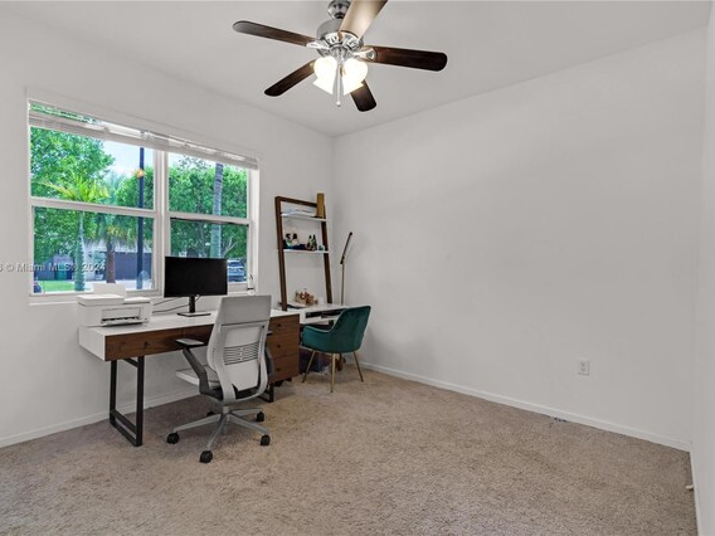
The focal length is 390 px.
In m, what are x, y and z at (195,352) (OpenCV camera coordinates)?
(-1.45, 0.76, 3.46)

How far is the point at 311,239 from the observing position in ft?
15.1

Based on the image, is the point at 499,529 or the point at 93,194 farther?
the point at 93,194

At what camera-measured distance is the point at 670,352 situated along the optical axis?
2.73 metres

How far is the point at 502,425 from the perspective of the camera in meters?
3.01

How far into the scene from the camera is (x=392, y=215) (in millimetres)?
4316

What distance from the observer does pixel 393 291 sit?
14.1 ft

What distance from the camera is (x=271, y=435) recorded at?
273 cm

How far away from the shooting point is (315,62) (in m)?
2.37

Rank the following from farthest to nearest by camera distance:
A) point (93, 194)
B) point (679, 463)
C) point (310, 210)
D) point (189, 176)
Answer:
1. point (310, 210)
2. point (189, 176)
3. point (93, 194)
4. point (679, 463)

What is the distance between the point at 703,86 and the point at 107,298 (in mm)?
4207

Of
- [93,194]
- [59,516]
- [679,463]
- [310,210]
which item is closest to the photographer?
[59,516]

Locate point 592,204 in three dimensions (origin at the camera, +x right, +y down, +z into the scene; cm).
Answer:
(179, -49, 303)

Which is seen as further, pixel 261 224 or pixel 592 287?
pixel 261 224

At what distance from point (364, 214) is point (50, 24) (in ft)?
10.2

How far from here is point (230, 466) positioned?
2.33m

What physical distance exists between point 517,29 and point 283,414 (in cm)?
325

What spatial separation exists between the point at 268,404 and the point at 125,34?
3.00m

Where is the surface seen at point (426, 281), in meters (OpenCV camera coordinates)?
(0.70, 0.13, 4.02)

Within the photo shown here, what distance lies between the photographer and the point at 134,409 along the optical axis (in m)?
3.05

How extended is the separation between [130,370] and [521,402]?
10.6ft

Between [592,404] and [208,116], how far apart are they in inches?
159

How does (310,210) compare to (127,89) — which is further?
(310,210)
